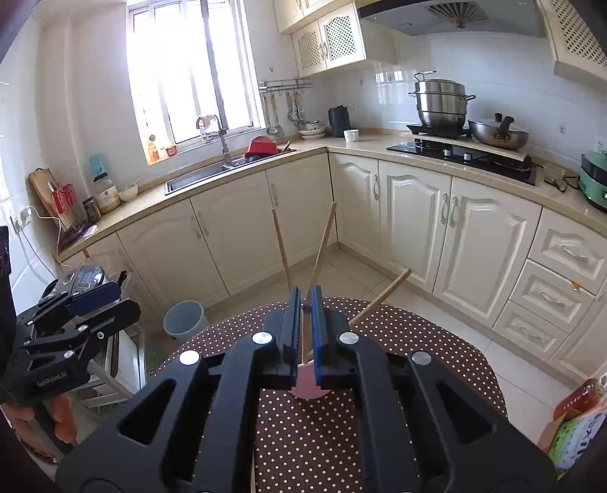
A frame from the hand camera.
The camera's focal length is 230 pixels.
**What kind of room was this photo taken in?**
It was taken in a kitchen with cream cabinets and a tiled floor.

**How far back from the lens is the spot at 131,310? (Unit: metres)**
0.12

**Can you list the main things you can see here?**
I can see wooden sticks in a pink container, a polka-dot tablecloth, a sink, a stacked steamer pot, a pan, a stove, a black kettle, hanging utensils, a bin and cabinets.

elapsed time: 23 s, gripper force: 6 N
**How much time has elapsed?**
23 s

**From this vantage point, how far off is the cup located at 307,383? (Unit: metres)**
0.23

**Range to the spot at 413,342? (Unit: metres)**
0.30

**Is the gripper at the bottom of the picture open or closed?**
The gripper looks closed or nearly closed, with its two fingertips close together.

